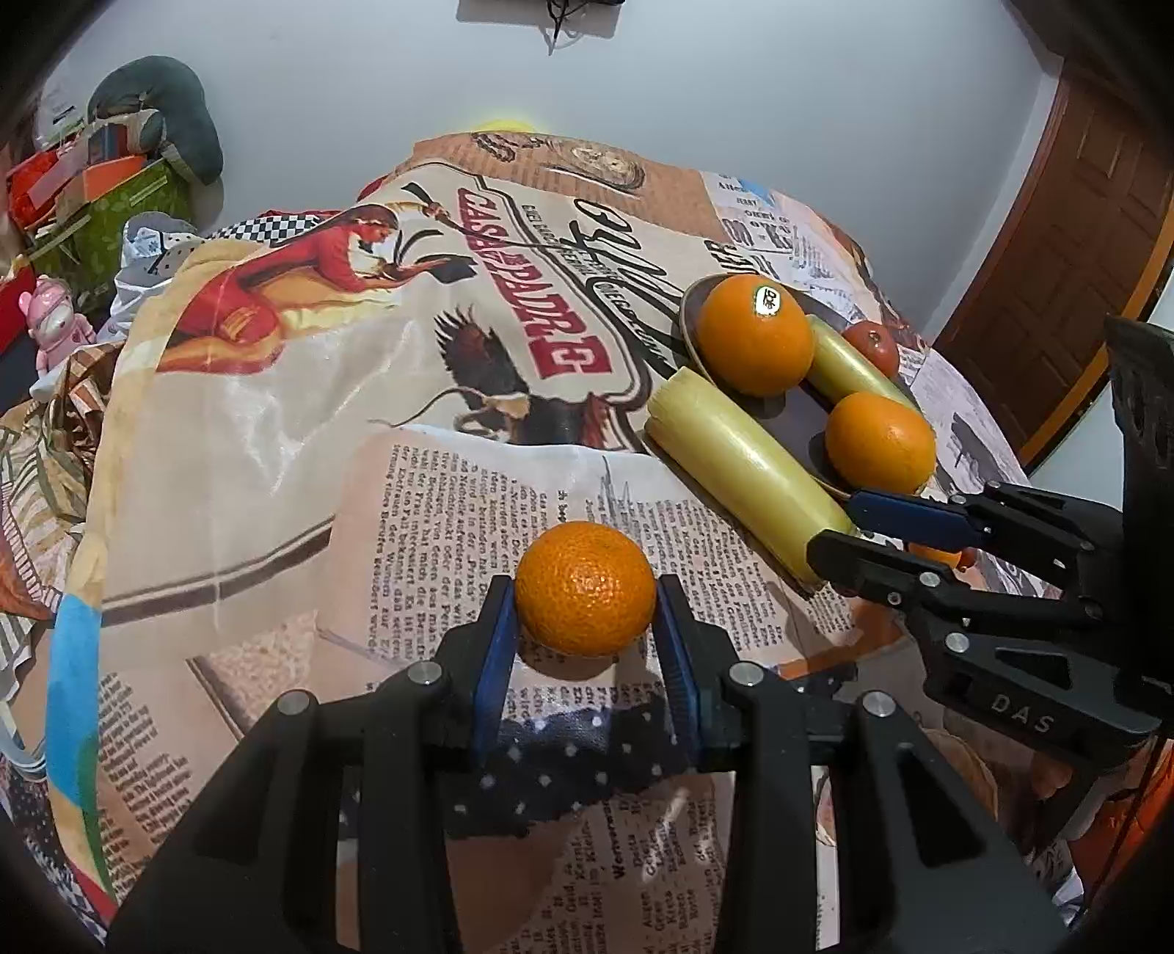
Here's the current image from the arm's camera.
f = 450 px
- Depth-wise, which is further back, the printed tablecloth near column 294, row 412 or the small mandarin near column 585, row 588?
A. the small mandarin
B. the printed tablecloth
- B
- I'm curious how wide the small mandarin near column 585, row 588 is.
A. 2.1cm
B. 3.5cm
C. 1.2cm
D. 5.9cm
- B
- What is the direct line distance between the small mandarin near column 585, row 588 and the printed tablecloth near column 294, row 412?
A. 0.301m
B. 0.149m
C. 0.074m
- B
